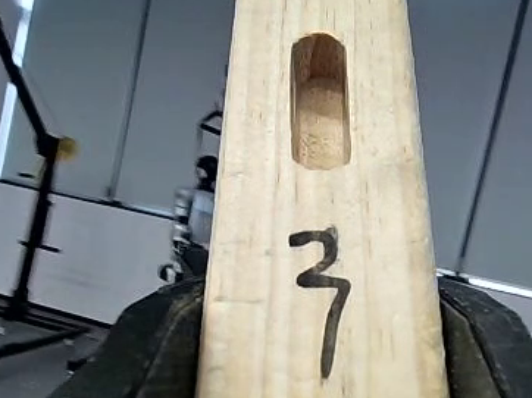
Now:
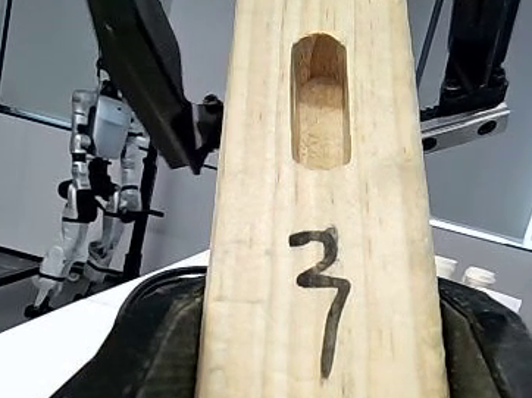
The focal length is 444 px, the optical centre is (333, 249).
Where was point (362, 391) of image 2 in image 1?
moved
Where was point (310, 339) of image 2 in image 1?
moved
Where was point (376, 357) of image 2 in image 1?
moved
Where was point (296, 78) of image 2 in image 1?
moved
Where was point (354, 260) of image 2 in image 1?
moved
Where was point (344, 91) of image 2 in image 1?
moved
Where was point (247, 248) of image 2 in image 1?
moved
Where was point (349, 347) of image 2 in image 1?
moved
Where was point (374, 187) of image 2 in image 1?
moved
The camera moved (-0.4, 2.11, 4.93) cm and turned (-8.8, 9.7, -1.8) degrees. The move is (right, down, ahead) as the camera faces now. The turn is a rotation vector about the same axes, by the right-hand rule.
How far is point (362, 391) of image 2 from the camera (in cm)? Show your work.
Match in image 1: it moved, so can't triangulate
Depth by eye ≈ 6.8 cm
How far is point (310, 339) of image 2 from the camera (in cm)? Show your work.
Match in image 1: it moved, so can't triangulate
Depth by eye ≈ 7.0 cm
